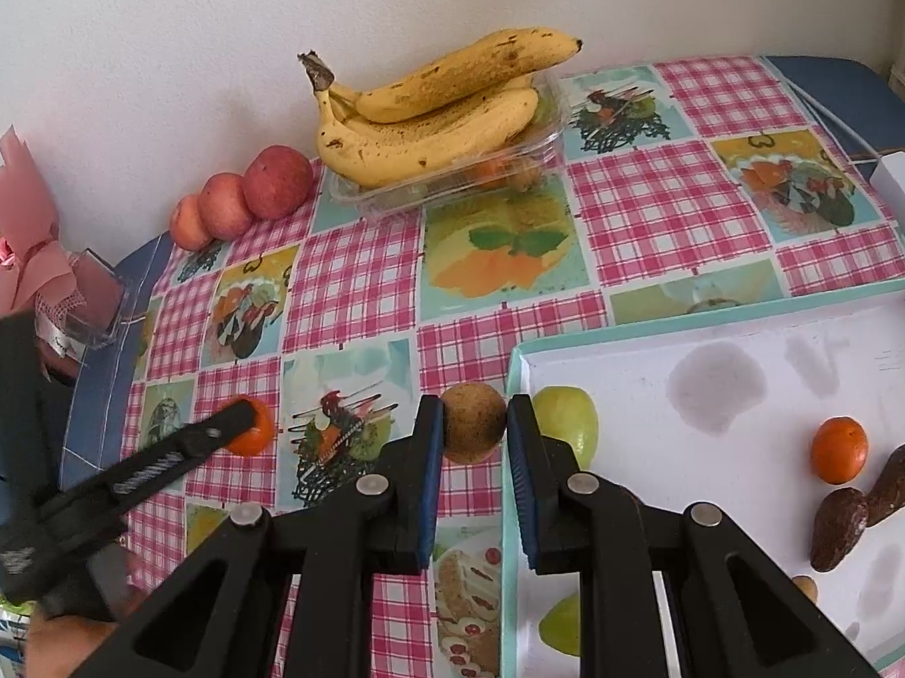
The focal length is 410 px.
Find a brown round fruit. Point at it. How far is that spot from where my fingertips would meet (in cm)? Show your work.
Where the fingertips would meet: pixel (473, 414), depth ≈ 12.9 cm
Brown round fruit: pixel (472, 420), depth ≈ 12.2 cm
Ahead = object depth - fingertip depth = 12.2 - 12.9 = -0.7 cm
Right of the fingertips ≈ 0.0 cm
Down from the fingertips ≈ 0.0 cm
Straight-line distance = sqrt(ahead^2 + right^2 + down^2) = sqrt((-0.7)^2 + 0.0^2 + 0.0^2) = 0.7 cm
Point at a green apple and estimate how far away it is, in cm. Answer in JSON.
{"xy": [569, 422], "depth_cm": 17.9}
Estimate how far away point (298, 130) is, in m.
0.406
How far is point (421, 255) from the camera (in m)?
0.303
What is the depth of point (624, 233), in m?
0.252
